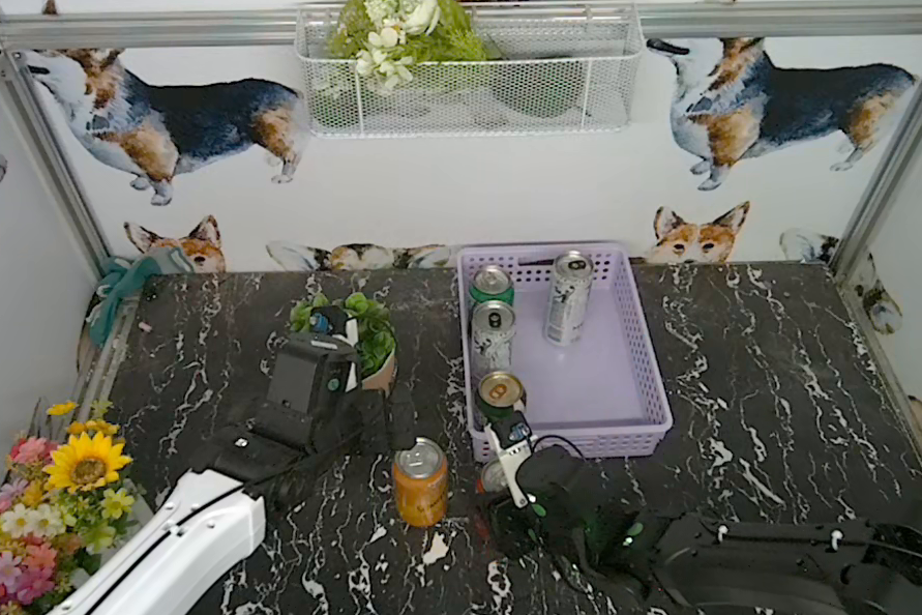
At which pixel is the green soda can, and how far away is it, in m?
(491, 282), 1.074 m
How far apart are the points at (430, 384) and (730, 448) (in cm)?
41.5
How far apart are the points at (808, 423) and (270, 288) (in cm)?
81.8
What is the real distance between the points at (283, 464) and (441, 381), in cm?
53.7
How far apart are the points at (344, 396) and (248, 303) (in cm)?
60.2
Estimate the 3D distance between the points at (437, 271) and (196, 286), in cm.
38.5
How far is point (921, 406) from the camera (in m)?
1.109
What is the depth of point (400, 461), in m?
0.894
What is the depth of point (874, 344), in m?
1.211
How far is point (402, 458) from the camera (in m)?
0.896
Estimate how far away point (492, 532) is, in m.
0.821
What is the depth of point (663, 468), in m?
1.012
